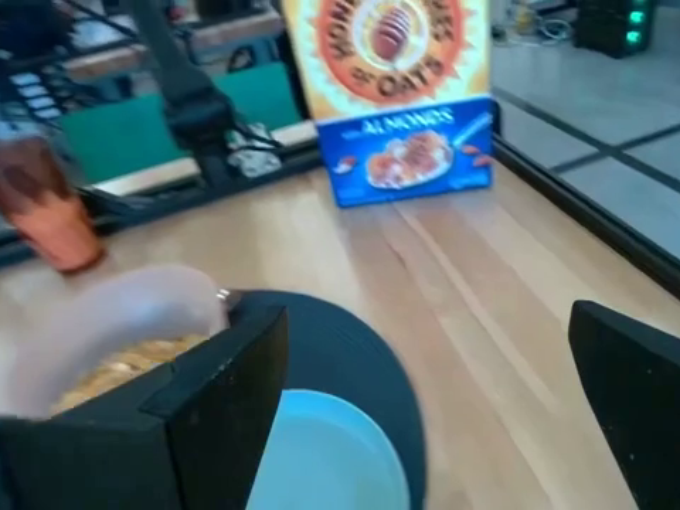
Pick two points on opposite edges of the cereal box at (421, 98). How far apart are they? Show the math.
Actual size ≈ 19.8 cm
Edge pixels: (310, 103), (488, 96)
Size in the image = √((488 - 310)² + (103 - 96)²) = 178 px
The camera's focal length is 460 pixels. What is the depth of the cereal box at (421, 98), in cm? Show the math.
Distance = focal length · actual size / size in the image = 460 · 19.8 / 178 = 51.2 cm
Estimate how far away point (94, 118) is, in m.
1.746
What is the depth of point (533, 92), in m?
2.934
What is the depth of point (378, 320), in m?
0.436
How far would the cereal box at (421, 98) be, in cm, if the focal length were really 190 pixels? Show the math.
Distance = focal length · actual size / size in the image = 190 · 19.8 / 178 = 21.1 cm
